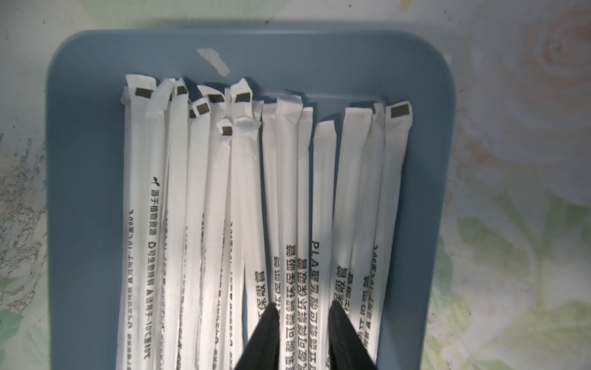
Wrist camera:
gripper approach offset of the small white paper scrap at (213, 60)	0.059 m
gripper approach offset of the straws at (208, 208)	0.045 m
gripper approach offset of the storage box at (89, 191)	0.044 m
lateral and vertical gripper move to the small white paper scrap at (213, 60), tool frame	0.043 m left / 0.095 m up
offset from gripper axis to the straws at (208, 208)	0.054 m left / 0.022 m up
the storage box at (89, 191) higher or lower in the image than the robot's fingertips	higher
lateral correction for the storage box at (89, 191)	left
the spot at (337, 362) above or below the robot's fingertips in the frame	below
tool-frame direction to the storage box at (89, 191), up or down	up
